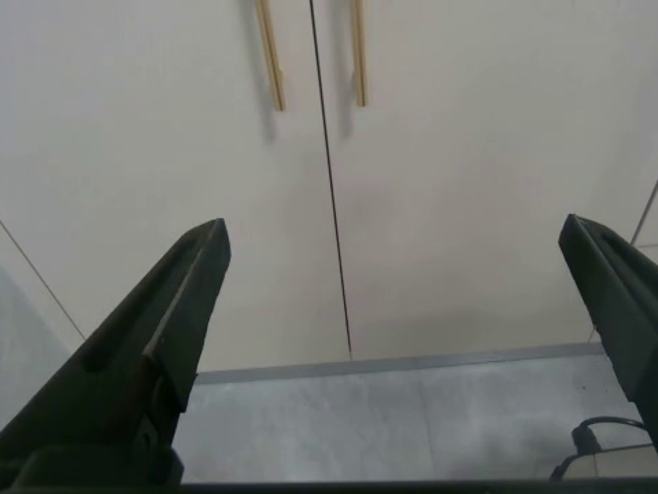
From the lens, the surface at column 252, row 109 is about 47.5 centimetres away.
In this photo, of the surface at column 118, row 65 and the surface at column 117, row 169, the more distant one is the surface at column 117, row 169.
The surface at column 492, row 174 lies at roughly 52.7 centimetres from the camera.
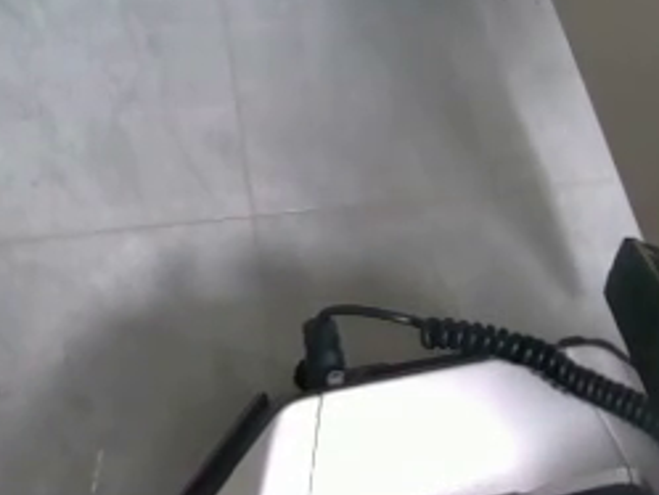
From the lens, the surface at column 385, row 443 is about 54.7 centimetres away.
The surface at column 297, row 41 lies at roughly 86.2 centimetres from the camera.
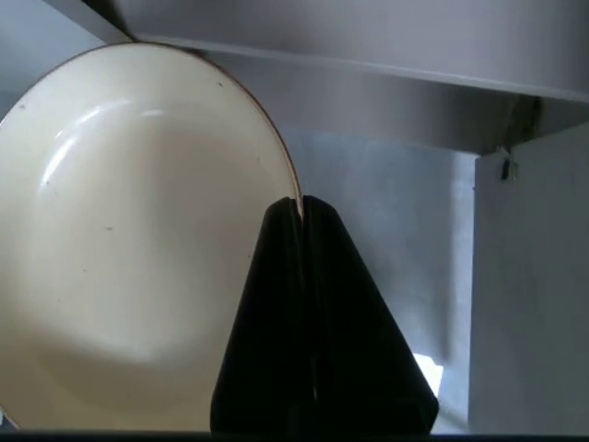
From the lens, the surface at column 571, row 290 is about 37.3 centimetres away.
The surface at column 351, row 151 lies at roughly 73.2 centimetres from the camera.
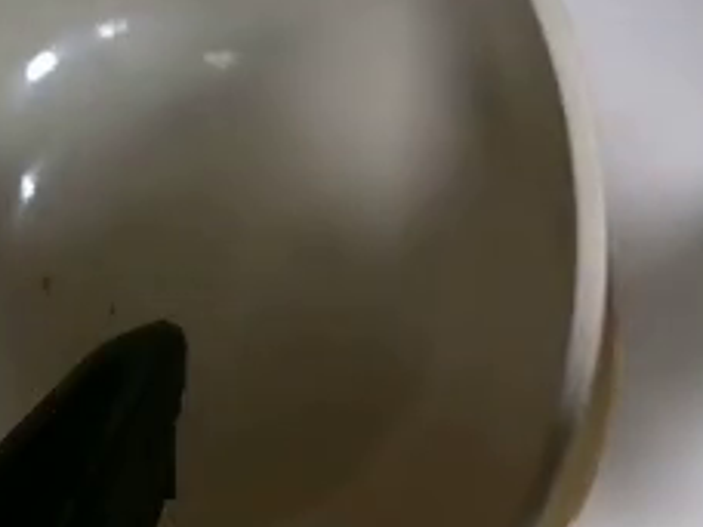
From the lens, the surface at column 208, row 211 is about 18.8 centimetres away.
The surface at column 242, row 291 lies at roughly 18.5 centimetres from the camera.
